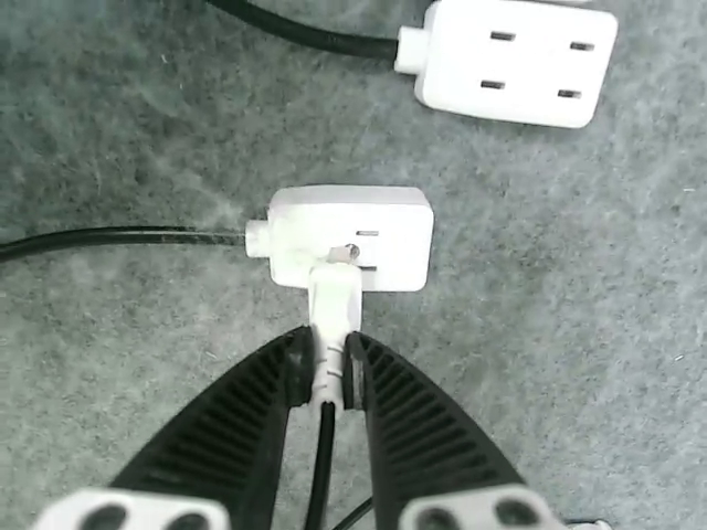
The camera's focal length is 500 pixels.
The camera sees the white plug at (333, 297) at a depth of 138 mm.
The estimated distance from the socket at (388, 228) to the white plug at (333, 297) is 28 mm.
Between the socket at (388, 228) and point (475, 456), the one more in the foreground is point (475, 456).
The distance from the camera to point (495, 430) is 210 mm.
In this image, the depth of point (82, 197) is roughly 154 mm.
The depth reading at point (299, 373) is 117 mm.
